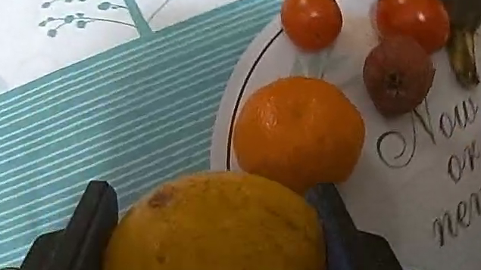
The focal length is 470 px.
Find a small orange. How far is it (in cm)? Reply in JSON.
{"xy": [297, 131], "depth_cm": 15.0}
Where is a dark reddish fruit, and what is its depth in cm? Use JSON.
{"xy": [398, 70], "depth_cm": 17.4}
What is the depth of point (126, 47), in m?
0.21
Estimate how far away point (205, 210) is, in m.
0.09
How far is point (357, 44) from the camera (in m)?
0.21
